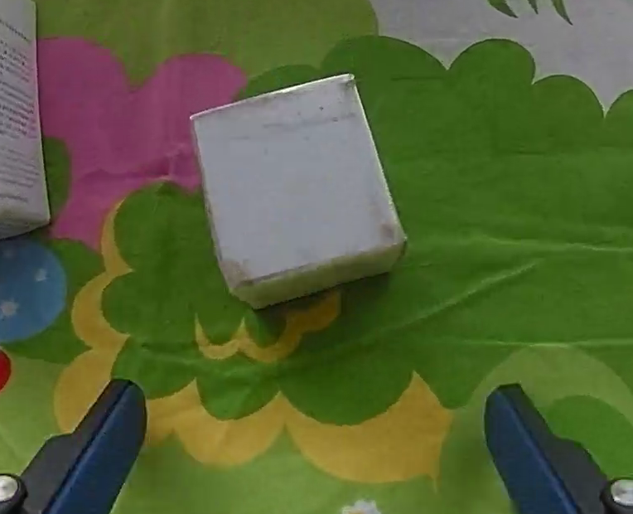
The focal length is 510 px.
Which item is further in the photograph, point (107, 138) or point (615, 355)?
point (107, 138)

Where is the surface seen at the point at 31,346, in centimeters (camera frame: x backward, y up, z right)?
(-13.2, -2.7, -8.4)

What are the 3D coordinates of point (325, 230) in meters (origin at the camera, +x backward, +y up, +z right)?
(-0.107, 0.005, 0.002)

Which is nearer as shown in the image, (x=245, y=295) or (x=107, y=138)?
(x=245, y=295)

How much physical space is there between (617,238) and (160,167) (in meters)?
0.14

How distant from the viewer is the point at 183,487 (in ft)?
0.37

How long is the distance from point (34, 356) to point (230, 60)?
106 mm

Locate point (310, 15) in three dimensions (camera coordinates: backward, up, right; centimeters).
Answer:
(-14.7, 7.5, -0.2)

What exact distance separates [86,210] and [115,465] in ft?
0.28

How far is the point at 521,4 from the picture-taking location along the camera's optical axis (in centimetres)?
14.6

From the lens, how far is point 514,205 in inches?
5.55

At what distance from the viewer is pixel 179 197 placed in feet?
0.48

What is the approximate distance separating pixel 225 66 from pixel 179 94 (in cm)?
1.7

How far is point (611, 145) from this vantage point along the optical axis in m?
0.14

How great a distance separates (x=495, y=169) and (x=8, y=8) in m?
0.16

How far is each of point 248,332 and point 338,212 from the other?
0.155 ft

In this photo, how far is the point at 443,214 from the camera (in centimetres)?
14.2

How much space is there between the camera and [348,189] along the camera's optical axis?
0.11 metres

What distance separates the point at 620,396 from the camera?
0.401 ft

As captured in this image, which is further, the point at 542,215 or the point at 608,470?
the point at 542,215

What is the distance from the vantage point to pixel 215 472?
0.377ft
